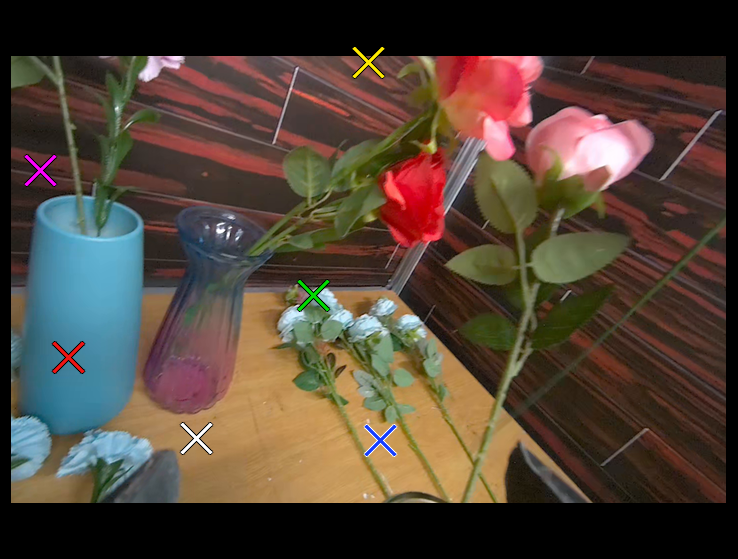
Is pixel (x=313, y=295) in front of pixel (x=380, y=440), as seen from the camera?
no

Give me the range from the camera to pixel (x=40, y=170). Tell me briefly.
353 mm.

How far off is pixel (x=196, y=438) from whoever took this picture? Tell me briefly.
Around 366 mm.

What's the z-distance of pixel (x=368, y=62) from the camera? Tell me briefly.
It's about 543 mm away.

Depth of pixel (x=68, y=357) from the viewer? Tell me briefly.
Depth: 265 mm.

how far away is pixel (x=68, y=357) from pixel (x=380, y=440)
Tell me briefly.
401 mm or so.

